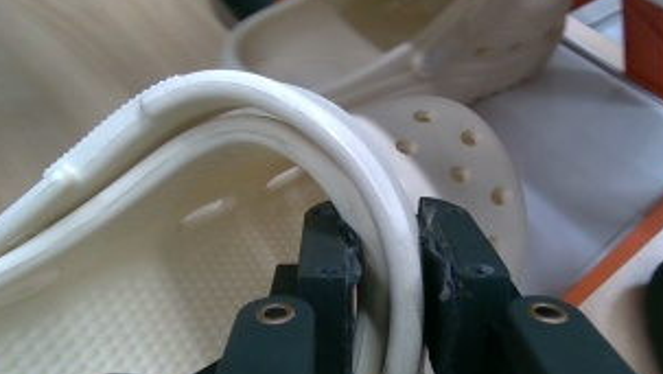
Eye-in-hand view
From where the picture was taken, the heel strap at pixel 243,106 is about 10 cm away.
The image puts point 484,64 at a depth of 28 cm.
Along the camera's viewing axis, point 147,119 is 11 cm out.
